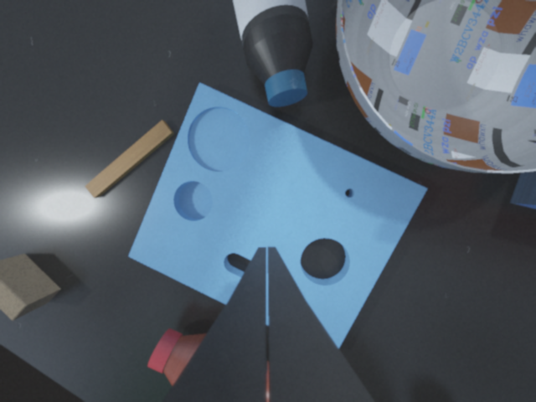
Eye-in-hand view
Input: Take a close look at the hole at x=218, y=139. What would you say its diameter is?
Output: 5 cm
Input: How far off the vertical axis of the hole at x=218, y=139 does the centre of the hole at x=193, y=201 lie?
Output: 6 cm
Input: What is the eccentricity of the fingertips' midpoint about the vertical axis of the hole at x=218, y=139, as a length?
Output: 9 cm
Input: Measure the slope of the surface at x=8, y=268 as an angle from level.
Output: 90°
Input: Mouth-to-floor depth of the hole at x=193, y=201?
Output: 1 cm
